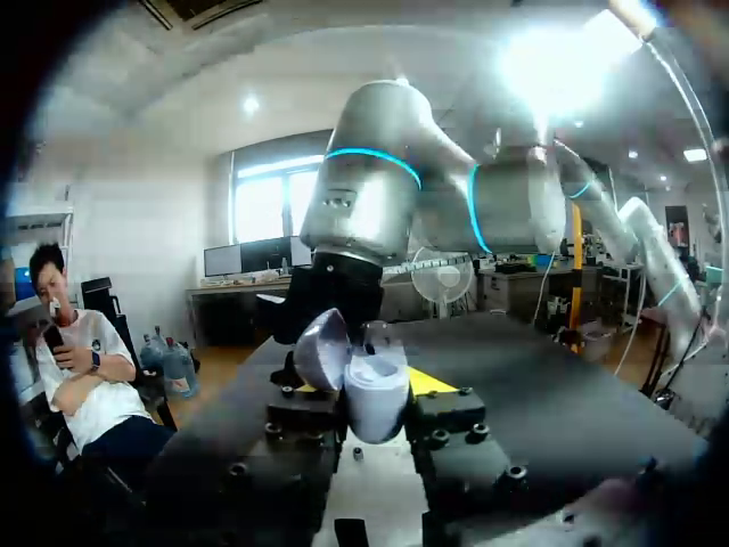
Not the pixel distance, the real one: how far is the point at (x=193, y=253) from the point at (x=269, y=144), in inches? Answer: 68 inches
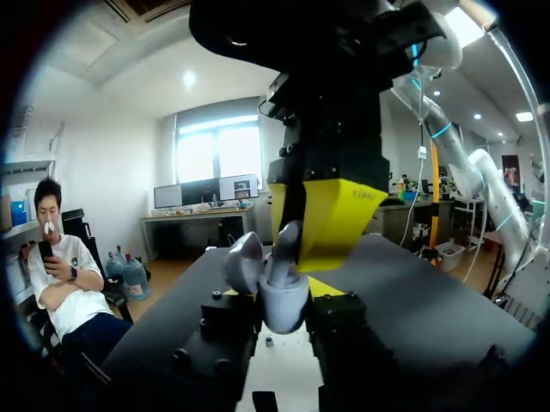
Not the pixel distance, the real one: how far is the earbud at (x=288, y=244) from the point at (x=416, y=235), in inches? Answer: 75 inches
